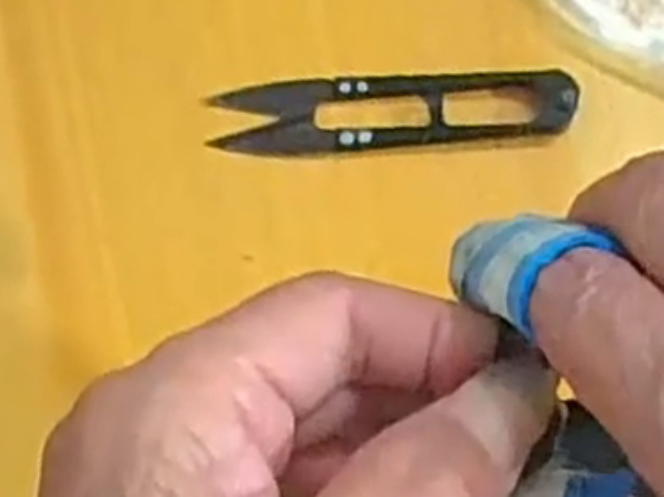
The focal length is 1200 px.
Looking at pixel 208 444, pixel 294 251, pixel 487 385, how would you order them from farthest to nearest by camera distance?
pixel 294 251 > pixel 487 385 > pixel 208 444

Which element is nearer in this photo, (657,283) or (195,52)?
(657,283)

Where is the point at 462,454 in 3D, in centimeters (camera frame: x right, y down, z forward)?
(2.0, 3.2, 18.4)

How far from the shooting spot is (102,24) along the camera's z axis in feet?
1.155

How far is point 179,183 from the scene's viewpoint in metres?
0.339

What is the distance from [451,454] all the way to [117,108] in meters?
0.195

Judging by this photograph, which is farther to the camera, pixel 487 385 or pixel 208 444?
pixel 487 385

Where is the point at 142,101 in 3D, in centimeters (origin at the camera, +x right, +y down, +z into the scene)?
(-5.4, -4.2, 34.5)

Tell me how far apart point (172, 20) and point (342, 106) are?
2.22 inches

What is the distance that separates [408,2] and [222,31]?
55 millimetres

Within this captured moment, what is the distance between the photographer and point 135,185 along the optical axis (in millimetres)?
340

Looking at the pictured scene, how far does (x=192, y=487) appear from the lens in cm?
16.8

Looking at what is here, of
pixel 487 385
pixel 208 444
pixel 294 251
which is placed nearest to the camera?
pixel 208 444

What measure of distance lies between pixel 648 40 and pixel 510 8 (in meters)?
0.041

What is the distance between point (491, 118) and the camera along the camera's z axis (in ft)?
1.121

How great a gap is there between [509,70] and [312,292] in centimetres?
16.8

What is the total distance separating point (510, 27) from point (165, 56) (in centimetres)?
10.1

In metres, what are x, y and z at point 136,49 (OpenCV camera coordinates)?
(-0.057, -0.058, 0.350)

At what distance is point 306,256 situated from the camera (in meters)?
0.333

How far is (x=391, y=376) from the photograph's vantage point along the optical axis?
8.12 inches

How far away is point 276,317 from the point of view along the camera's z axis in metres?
0.192

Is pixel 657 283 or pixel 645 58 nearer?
pixel 657 283

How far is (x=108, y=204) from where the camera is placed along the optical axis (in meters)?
0.340
